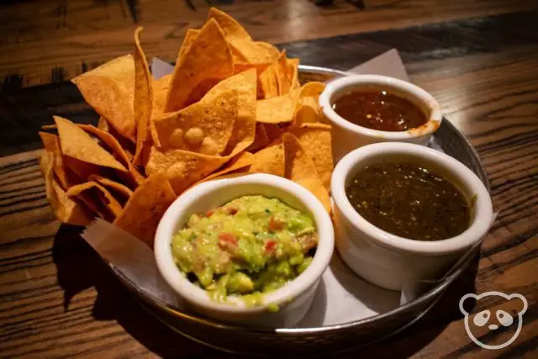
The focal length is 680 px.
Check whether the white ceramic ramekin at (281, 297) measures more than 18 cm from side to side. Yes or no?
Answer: No
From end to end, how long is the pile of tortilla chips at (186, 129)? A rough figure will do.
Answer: 18 cm
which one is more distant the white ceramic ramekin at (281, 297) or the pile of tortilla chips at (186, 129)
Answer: The pile of tortilla chips
